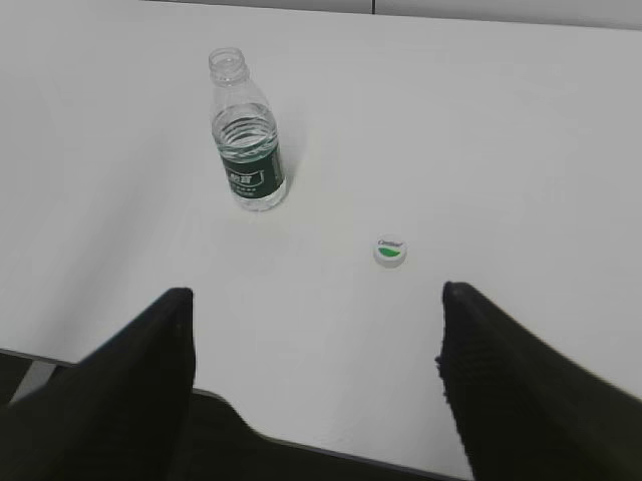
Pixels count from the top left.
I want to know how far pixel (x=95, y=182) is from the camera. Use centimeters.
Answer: 56.8 centimeters
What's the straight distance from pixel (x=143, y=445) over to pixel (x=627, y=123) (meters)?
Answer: 0.643 meters
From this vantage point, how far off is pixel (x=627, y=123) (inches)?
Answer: 22.8 inches
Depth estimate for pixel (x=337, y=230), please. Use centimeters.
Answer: 51.0 centimeters
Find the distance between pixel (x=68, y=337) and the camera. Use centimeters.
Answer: 45.2 centimeters
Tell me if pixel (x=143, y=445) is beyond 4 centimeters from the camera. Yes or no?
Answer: Yes
